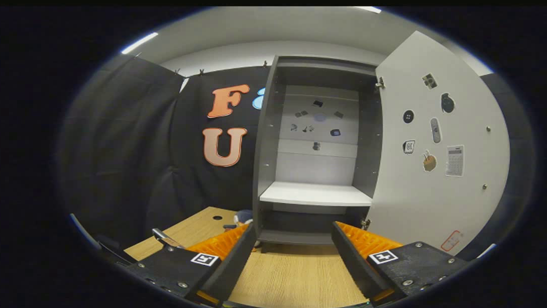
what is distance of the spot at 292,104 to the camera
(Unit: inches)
About 31.1 inches.

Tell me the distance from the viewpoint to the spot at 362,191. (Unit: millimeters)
About 591 millimeters.

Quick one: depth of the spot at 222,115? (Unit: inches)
About 41.5 inches.

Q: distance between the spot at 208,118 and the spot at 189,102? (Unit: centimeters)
About 22.9 centimeters.

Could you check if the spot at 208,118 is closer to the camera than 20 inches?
No.

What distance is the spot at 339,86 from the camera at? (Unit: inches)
About 27.5 inches.

